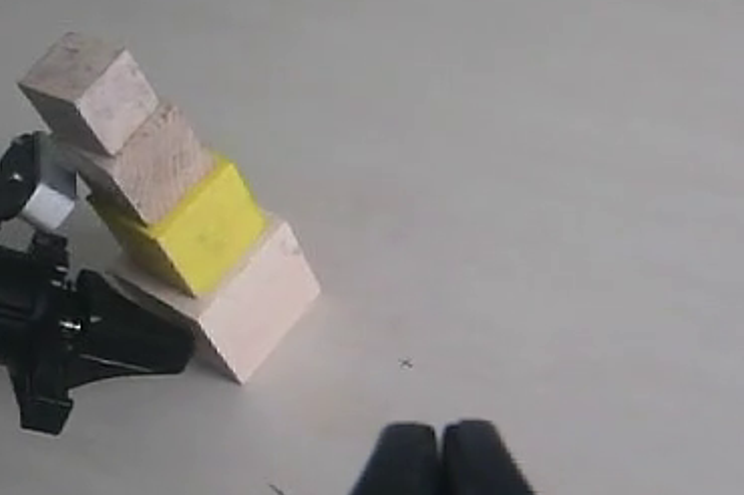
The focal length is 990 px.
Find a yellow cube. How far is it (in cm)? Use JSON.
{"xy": [200, 240], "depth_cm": 55.0}
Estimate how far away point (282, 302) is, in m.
0.62
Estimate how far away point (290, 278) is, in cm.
62.2
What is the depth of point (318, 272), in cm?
66.2
